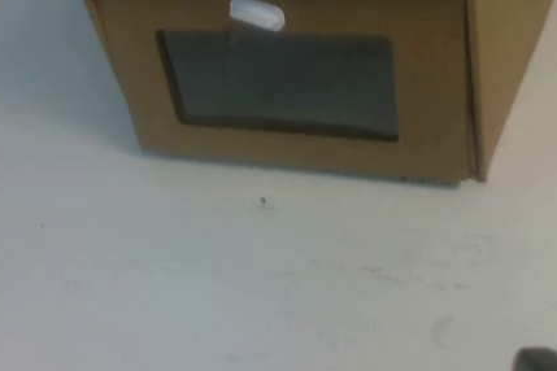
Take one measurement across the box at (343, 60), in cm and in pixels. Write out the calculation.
Actual size ~ 30.6 cm
Endpoints: (111, 60), (529, 60)
Apparent size = 529 - 111 = 418 px
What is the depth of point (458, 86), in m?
0.465
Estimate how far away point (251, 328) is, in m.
0.499
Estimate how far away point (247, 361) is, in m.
0.481
